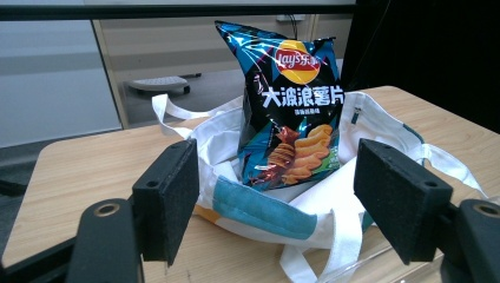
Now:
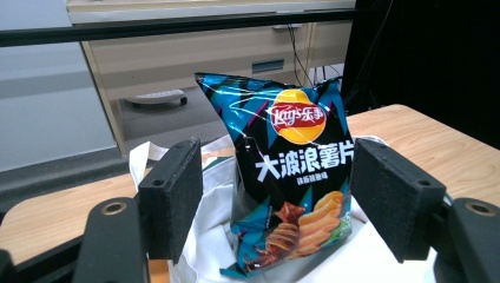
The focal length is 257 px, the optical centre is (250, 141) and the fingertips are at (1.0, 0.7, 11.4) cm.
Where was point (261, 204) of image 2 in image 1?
[264, 127]
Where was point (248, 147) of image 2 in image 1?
[257, 78]
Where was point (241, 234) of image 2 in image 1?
[246, 156]
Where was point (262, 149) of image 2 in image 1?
[267, 81]
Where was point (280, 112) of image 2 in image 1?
[282, 56]
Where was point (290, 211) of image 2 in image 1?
[288, 134]
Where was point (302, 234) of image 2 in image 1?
[297, 155]
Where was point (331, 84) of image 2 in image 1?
[326, 42]
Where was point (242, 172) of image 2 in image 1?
[250, 100]
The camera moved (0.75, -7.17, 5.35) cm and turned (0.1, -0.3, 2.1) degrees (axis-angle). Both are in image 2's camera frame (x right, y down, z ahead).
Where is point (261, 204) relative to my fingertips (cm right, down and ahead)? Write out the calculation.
In image 1: (264, 127)
Lens distortion: small
Without the rotation = (264, 127) rotated by (-0.1, 0.3, -2.1) degrees = (265, 127)
Parallax in y = 127 - 204 = -77 px
Pixels from centre = 127 - 141 = -14 px
Depth = (focal length × move down - pixels from centre × move ahead) / parallax = (257 × (-7.17) - (-14) × 5.35) / (-77) = (-1842.69 - (-74.9)) / (-77) = -1767.79 / (-77) = 23.0 cm
Right of the camera = (x - centre x) × depth / focal length = (261 - 250) × 23.0 / 257 = 1.0 cm
Down from the camera = (y - centre y) × depth / focal length = (204 - 141) × 23.0 / 257 = 5.6 cm
From the fingertips = (right, down, depth) - fingertips = (1.0, 5.6, 23.0) - (1.0, 0.7, 11.4) = (0.0, 4.9, 11.6) cm
Would closing now pinch that exact spot? no
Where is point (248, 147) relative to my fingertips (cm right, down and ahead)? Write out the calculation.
In image 1: (257, 78)
Lens distortion: small
Without the rotation = (257, 78) rotated by (-0.1, 0.3, -2.1) degrees = (256, 78)
Parallax in y = 78 - 147 = -69 px
Pixels from centre = 78 - 141 = -63 px
Depth = (focal length × move down - pixels from centre × move ahead) / parallax = (257 × (-7.17) - (-63) × 5.35) / (-69) = (-1842.69 - (-337.05)) / (-69) = -1505.64 / (-69) = 21.8 cm
Right of the camera = (x - centre x) × depth / focal length = (248 - 250) × 21.8 / 257 = -0.2 cm
Down from the camera = (y - centre y) × depth / focal length = (147 - 141) × 21.8 / 257 = 0.5 cm
From the fingertips = (right, down, depth) - fingertips = (-0.2, 0.5, 21.8) - (1.0, 0.7, 11.4) = (-1.2, -0.2, 10.4) cm
Would closing now pinch that exact spot? no
